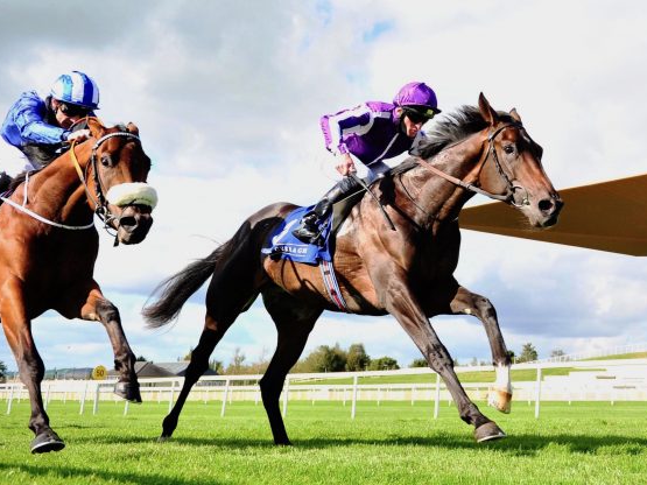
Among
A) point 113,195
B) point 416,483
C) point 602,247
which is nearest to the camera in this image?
point 416,483

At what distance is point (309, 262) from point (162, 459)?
2119mm

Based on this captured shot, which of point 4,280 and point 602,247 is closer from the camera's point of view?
point 4,280

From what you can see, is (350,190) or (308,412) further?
(308,412)

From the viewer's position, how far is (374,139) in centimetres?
608

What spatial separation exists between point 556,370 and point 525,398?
24.7 m

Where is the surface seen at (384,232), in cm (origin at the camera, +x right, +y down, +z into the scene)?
(46, -8, 557)

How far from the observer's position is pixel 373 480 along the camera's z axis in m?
3.93

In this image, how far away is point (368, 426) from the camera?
956 cm

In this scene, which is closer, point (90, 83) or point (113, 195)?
point (113, 195)

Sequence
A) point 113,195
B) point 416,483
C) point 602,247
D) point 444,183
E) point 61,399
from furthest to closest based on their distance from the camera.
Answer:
point 61,399, point 602,247, point 444,183, point 113,195, point 416,483

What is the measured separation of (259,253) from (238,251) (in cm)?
27

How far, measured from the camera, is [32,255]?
17.3ft

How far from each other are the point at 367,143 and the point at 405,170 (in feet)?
1.31

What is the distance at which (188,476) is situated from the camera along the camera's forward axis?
161 inches

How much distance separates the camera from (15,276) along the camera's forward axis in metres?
5.17

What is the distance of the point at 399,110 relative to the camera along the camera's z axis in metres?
5.93

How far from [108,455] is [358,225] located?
253cm

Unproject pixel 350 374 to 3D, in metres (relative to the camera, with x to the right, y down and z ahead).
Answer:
(0.50, 2.49, 13.76)

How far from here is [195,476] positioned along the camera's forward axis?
13.4ft

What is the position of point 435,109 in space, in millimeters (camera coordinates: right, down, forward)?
(909, -1084, 5938)

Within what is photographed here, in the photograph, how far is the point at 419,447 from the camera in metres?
5.88

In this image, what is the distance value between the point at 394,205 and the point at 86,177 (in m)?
2.29
